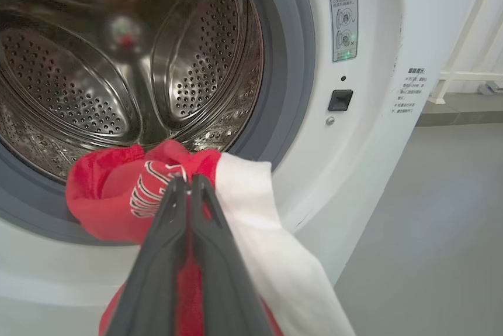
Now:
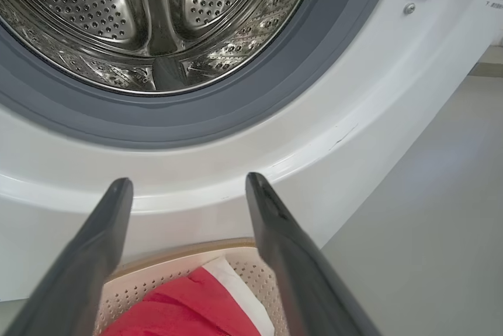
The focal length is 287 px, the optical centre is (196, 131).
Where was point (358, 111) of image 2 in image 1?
[311, 200]
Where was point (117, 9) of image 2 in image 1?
[112, 110]
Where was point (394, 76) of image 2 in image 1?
[334, 170]
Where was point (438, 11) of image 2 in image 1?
[355, 120]
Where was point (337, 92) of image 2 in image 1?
[289, 186]
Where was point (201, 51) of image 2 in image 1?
[187, 138]
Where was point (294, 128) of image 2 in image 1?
hidden
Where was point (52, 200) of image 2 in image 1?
[51, 299]
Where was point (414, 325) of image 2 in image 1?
out of view
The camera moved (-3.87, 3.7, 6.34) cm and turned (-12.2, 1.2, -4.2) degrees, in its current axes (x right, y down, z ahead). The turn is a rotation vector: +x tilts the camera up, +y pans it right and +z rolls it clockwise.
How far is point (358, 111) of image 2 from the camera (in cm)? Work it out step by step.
Match in image 1: (311, 200)
Lens distortion: small
With the camera's turn undone = (311, 200) rotated by (12.2, -1.2, 4.2) degrees = (298, 145)
Parallax in x = 298 - 358 = -60 px
Pixels from centre = 298 - 196 = 102 px
Depth = (focal length · move right - pixels from centre · move ahead) / parallax = (287 · (-3.87) - 102 · 6.34) / (-60) = (-1110.69 - 646.68) / (-60) = -1757.37 / (-60) = 29.3 cm
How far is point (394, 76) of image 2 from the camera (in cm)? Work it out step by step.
Match in image 1: (334, 170)
Lens distortion: small
With the camera's turn undone = (334, 170) rotated by (12.2, -1.2, 4.2) degrees = (324, 118)
Parallax in x = 324 - 394 = -70 px
Pixels from centre = 324 - 196 = 128 px
Depth = (focal length · move right - pixels from centre · move ahead) / parallax = (287 · (-3.87) - 128 · 6.34) / (-70) = (-1110.69 - 811.52) / (-70) = -1922.21 / (-70) = 27.5 cm
